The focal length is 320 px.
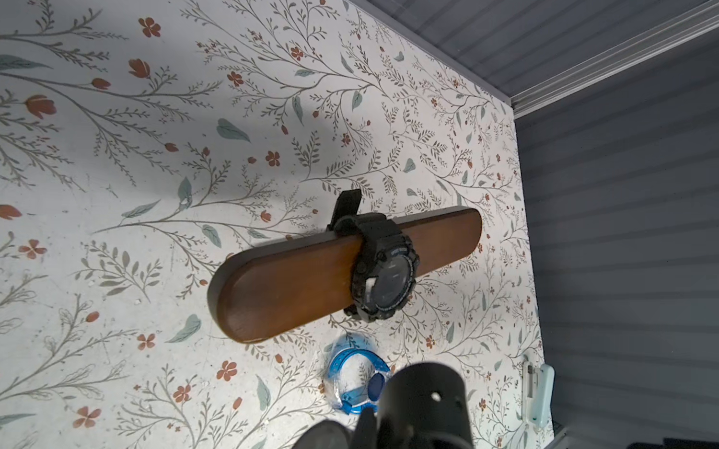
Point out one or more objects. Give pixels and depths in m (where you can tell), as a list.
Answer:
- black watch (384, 271): 0.200 m
- brown wooden stand (292, 287): 0.177 m
- flowered mat (73, 152): 0.258 m
- blue band (355, 380)

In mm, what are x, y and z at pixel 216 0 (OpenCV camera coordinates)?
(-142, -211, 348)

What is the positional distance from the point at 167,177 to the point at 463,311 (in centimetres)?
44.0

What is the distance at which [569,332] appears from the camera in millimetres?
676

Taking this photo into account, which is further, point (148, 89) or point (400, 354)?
point (400, 354)

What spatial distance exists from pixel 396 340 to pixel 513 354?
314mm

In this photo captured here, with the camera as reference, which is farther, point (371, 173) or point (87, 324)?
point (371, 173)

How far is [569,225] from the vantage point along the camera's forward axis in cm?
69.9

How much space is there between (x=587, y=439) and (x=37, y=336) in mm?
882

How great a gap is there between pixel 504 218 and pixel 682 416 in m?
0.45

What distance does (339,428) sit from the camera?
0.10 meters

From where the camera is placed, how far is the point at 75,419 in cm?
23.1

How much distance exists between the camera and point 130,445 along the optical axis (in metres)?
0.24

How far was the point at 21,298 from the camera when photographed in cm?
22.8

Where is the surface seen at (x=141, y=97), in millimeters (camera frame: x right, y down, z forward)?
(-182, -99, 292)

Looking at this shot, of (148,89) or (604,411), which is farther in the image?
(604,411)

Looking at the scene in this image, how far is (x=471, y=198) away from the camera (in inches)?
23.09

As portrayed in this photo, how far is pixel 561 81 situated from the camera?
725 mm
